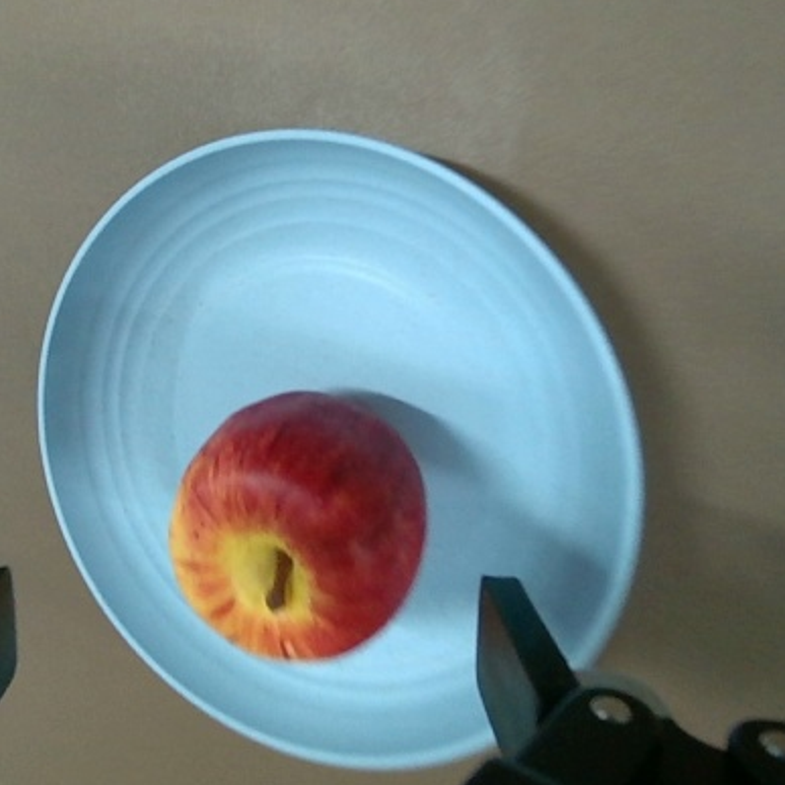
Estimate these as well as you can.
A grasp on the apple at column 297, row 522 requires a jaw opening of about 6.7 centimeters.
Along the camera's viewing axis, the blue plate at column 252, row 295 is 26.1 centimeters out.
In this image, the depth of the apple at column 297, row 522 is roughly 19.7 centimeters.
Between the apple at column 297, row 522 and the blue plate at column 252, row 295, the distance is 8.8 centimeters.
